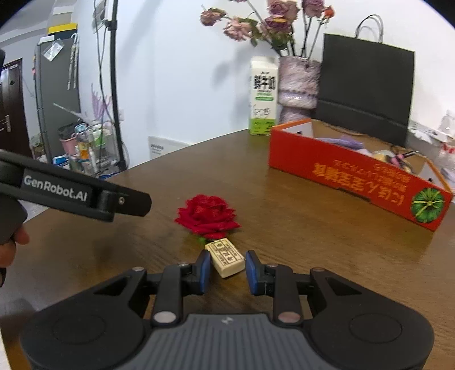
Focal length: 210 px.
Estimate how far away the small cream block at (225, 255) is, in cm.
16.0
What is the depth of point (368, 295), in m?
0.06
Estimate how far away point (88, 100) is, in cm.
159.0
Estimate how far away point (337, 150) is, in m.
0.27
